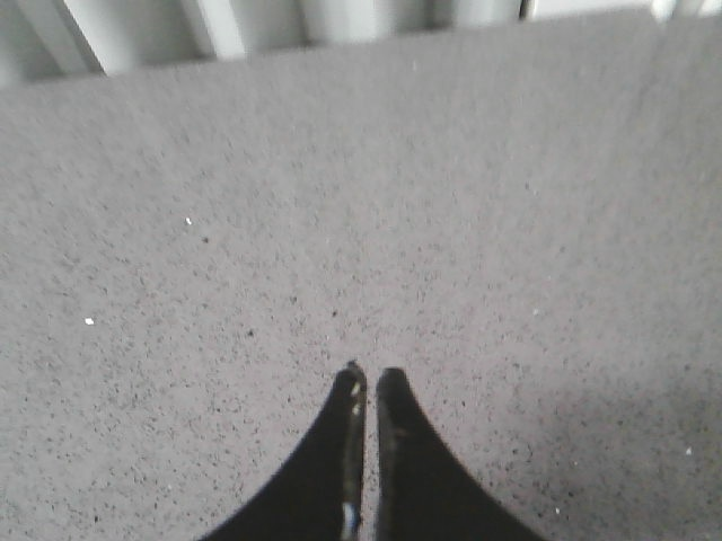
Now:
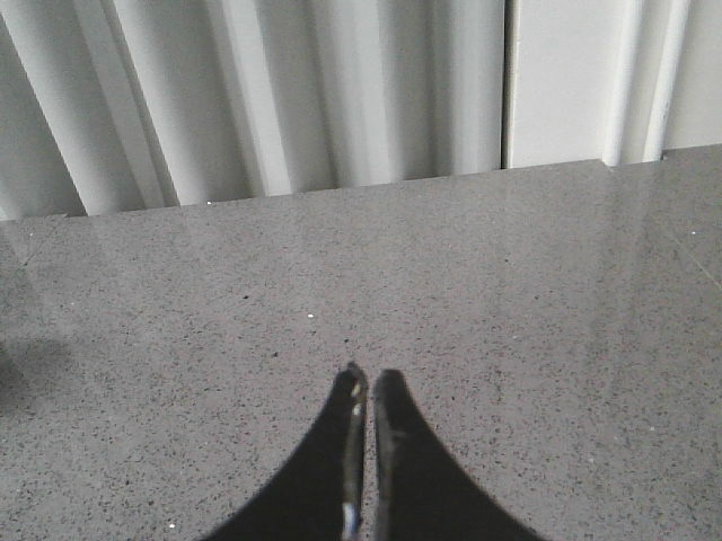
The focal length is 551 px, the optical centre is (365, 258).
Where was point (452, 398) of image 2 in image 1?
[463, 404]
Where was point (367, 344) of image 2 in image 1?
[359, 319]
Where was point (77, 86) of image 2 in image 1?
out of view
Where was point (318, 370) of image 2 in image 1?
[304, 358]
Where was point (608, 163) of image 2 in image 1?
[659, 15]
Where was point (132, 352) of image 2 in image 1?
[74, 325]
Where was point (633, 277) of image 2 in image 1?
[681, 218]
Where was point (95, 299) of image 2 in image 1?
[15, 238]
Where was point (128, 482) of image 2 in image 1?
[96, 519]
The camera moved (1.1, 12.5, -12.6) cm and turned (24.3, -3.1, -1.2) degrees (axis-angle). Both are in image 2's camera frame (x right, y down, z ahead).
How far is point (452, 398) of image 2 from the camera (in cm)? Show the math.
In image 1: (463, 404)
Lens distortion: small
Without the rotation = (463, 404) rotated by (-24.3, 3.1, 1.2) degrees = (516, 714)
Shift in y = 714 − 398 = 316 px
Pixels from centre = 714 − 258 = 456 px
Depth = (focal length × move down − pixels from centre × move ahead) / shift = (551 × 12.5 − 456 × (-12.6)) / 316 = (6887.5 − (-5745.6)) / 316 = 12633.1 / 316 = 40.0 cm
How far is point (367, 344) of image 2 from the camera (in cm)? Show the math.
In image 1: (359, 319)
Lens distortion: small
Without the rotation = (359, 319) rotated by (-24.3, 3.1, 1.2) degrees = (386, 584)
Shift in y = 584 − 344 = 240 px
Pixels from centre = 584 − 258 = 326 px
Depth = (focal length × move down − pixels from centre × move ahead) / shift = (551 × 12.5 − 326 × (-12.6)) / 240 = (6887.5 − (-4107.6)) / 240 = 10995.1 / 240 = 45.8 cm
